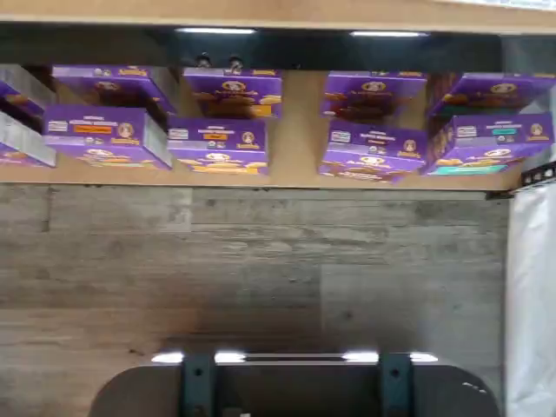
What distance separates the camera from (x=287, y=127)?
0.94m

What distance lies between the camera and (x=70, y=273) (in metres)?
0.99

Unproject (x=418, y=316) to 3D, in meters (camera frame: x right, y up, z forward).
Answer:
(0.248, -0.184, 0.981)

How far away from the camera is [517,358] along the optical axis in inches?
37.62

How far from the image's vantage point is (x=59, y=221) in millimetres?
993

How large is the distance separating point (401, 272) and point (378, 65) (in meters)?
0.70

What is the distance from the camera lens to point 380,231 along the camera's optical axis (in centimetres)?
99.1

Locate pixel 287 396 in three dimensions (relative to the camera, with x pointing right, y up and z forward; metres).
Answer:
(0.002, -0.219, 0.645)

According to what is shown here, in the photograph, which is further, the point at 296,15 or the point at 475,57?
the point at 475,57

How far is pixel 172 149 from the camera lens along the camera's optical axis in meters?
0.74

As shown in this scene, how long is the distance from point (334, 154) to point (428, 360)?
12.10 inches

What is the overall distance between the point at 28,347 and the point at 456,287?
803 millimetres

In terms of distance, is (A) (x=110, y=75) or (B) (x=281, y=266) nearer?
(A) (x=110, y=75)

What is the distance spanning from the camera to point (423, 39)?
0.29 m

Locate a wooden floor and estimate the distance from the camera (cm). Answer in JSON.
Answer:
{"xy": [261, 260], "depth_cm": 98.9}

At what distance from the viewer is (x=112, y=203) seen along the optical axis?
39.21 inches

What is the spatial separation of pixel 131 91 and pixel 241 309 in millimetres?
435
